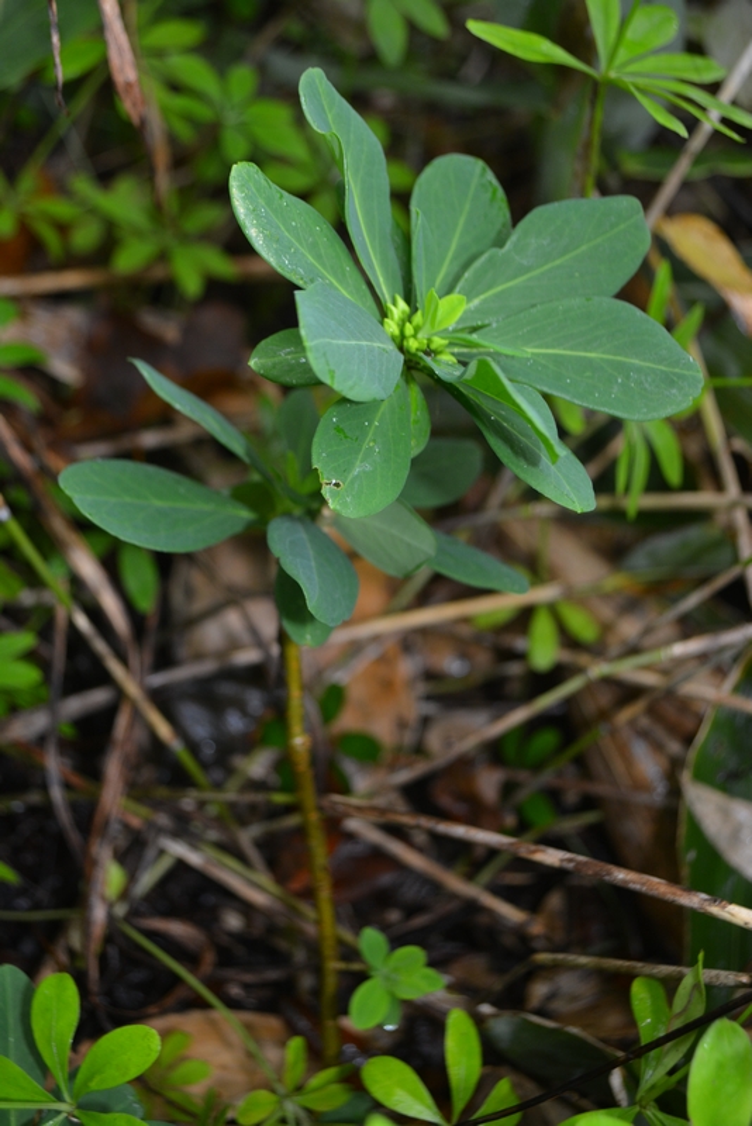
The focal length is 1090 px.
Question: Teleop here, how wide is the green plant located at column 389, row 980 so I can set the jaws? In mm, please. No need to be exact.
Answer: 26

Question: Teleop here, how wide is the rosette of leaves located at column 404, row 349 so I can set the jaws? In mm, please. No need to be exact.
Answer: 143

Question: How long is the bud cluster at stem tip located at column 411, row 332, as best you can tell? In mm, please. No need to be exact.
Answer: 20

